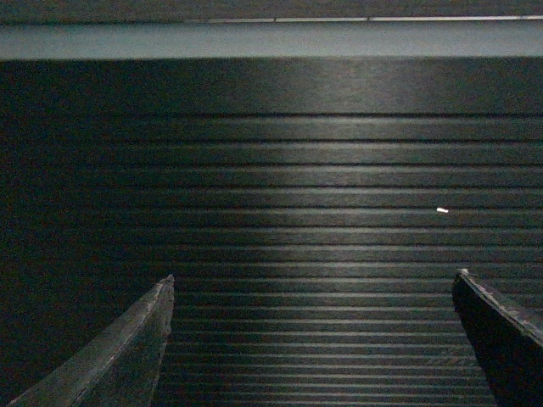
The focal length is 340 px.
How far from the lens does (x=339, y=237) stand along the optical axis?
1.097ft

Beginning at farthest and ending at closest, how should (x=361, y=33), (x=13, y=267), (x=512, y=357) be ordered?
1. (x=13, y=267)
2. (x=361, y=33)
3. (x=512, y=357)

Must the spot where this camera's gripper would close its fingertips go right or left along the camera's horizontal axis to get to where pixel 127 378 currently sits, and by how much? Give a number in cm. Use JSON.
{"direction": "left", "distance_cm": 4.2}

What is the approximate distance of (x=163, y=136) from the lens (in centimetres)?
28.2

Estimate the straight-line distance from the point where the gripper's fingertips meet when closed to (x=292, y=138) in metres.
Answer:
0.196

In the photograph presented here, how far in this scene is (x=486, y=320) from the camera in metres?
0.082

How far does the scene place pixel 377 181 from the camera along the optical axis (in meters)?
0.296

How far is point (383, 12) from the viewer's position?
0.819 ft

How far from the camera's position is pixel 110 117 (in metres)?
0.275

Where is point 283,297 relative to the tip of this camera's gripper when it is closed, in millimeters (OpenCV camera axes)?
(-3, 72, 274)

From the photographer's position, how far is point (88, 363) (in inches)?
2.65

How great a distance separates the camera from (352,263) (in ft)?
1.170

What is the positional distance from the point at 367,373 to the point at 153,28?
1.476 feet

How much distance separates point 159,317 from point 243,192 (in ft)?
0.736

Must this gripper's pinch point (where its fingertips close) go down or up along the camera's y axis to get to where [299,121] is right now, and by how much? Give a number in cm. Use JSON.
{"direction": "up", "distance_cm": 9.6}

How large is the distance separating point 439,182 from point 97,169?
0.302m

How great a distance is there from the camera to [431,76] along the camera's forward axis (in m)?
0.267

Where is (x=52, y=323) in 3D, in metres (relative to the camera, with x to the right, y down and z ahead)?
(-0.264, 0.132, 0.395)

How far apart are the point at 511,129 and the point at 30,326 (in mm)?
530

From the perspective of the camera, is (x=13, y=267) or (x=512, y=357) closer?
(x=512, y=357)

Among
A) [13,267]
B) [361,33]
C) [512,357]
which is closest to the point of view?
[512,357]

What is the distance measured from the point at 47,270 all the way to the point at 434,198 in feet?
1.304

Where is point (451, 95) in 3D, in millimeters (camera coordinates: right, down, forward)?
(139, -93, 271)

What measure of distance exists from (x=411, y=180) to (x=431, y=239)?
0.071 m

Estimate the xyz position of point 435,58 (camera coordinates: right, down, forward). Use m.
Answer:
(0.122, -0.119, 0.262)

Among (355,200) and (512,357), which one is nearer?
(512,357)

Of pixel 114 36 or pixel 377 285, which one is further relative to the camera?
pixel 377 285
